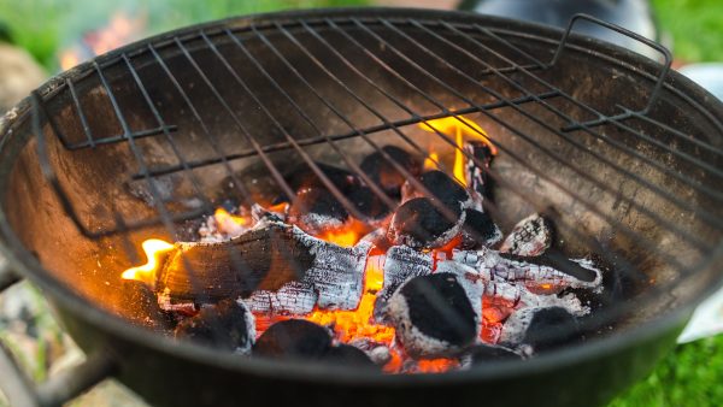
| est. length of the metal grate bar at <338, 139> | 30.3 cm. |
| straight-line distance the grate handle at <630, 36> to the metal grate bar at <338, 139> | 22.2 cm. |
